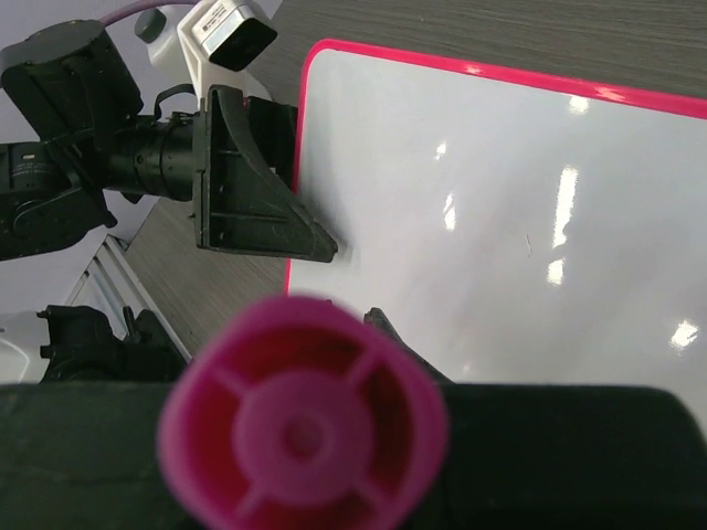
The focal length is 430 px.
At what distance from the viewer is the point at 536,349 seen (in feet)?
0.653

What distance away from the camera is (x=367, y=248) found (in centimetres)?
26.4

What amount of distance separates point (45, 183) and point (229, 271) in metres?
0.252

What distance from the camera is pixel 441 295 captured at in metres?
0.232

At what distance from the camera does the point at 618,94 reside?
0.156 m

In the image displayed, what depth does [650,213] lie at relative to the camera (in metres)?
0.156

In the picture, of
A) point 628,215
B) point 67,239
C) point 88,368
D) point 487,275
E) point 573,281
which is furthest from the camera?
point 88,368

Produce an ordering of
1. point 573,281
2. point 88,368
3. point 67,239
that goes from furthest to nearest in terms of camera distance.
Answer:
point 88,368, point 67,239, point 573,281

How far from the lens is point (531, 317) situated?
198mm

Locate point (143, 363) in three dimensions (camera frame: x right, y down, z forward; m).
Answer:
(-0.241, 0.113, 0.488)

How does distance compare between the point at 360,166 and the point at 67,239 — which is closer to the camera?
the point at 360,166

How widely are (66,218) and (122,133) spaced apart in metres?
0.073

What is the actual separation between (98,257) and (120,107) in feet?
1.669

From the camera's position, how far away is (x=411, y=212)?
0.234m

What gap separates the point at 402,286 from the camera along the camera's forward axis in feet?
0.822

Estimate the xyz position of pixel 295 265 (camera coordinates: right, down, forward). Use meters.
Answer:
(-0.045, 0.001, 0.324)

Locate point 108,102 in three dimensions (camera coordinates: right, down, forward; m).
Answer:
(-0.163, -0.108, 0.283)

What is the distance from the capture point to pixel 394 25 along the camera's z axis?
49.9 centimetres

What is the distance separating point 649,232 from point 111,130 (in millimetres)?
320

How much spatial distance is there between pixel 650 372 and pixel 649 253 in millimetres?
46

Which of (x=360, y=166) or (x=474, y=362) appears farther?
(x=360, y=166)

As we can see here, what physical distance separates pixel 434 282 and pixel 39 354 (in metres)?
0.375
